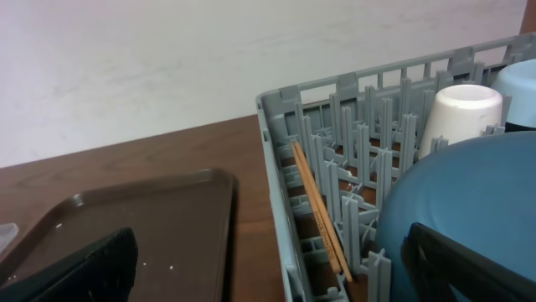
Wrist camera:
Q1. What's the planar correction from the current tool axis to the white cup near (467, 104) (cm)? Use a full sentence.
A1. For the TCP to aim directly at the white cup near (467, 104), the required in-plane correction is 19.8 centimetres to the right and 0.1 centimetres up.

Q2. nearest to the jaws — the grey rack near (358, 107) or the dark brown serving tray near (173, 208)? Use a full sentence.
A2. Looking at the grey rack near (358, 107) and the dark brown serving tray near (173, 208), the one closer to the robot's fingers is the dark brown serving tray.

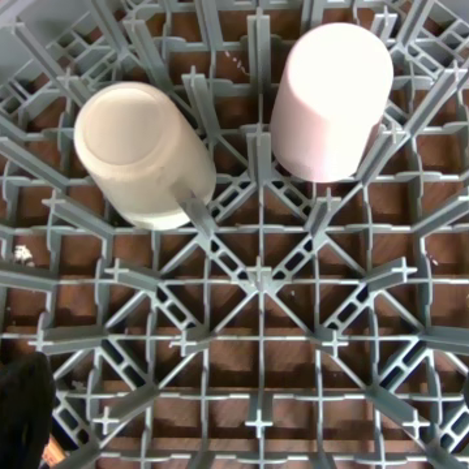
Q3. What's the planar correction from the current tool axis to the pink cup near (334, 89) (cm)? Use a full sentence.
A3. For the TCP to aim directly at the pink cup near (334, 89), the required in-plane correction is 4.1 centimetres to the right and 4.8 centimetres up.

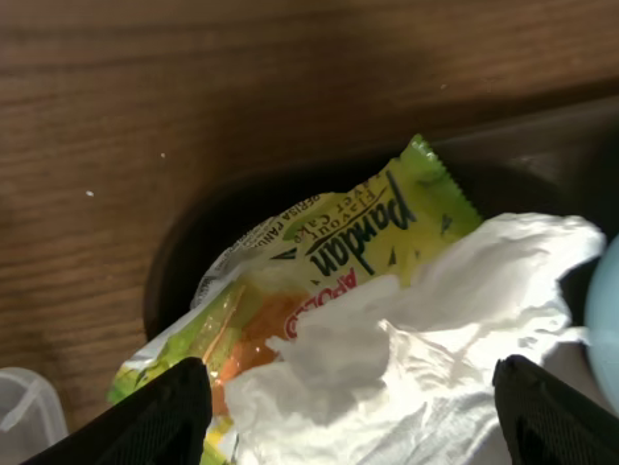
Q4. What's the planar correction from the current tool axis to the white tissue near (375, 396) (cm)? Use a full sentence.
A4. For the TCP to aim directly at the white tissue near (375, 396), the required in-plane correction is 0.8 centimetres to the right and 2.8 centimetres down.

